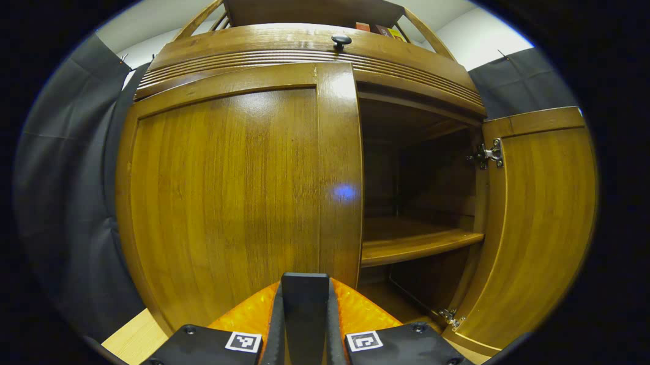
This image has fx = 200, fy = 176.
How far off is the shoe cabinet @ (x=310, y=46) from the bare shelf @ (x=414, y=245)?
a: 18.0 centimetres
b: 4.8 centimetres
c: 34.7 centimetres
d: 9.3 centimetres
c: 34.7 centimetres
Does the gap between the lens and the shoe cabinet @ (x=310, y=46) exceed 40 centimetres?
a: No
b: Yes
a: No
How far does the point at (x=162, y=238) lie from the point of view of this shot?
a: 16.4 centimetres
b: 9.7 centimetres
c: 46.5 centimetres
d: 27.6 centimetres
a: 16.4 centimetres
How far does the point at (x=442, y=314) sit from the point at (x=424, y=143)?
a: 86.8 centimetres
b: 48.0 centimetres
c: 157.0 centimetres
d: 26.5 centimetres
b: 48.0 centimetres
